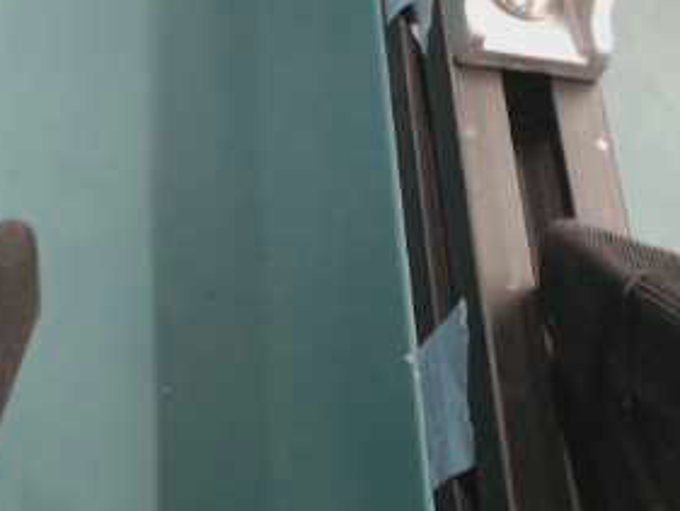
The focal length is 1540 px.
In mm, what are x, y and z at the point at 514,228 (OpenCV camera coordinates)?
(19, -3, 169)

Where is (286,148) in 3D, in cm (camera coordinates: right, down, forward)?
(-0.7, -1.5, 21.4)

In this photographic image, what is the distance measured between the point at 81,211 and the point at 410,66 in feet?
0.15

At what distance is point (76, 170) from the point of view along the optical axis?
7.90 inches

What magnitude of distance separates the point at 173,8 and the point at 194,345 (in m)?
0.06

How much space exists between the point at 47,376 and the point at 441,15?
0.06 meters

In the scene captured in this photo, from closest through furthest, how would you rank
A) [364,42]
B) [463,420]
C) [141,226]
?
1. [463,420]
2. [141,226]
3. [364,42]

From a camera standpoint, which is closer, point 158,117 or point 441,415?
point 441,415

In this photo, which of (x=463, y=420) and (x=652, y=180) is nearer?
(x=463, y=420)

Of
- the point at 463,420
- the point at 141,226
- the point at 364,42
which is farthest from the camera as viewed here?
the point at 364,42

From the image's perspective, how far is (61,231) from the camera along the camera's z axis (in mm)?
195

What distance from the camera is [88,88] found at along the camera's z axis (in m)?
0.21

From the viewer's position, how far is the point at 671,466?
0.470 ft

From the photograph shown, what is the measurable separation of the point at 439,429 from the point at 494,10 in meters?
0.05

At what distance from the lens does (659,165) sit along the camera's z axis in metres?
0.23

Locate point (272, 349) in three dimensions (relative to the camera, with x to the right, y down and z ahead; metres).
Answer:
(-0.009, 0.012, 0.194)

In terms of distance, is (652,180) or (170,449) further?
(652,180)

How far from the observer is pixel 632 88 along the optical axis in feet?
0.79

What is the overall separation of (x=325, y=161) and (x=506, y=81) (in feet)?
0.13

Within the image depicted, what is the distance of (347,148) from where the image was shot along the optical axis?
217 millimetres

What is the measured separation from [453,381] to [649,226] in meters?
0.07

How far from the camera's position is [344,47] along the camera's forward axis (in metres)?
0.23

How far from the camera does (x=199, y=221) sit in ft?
0.66
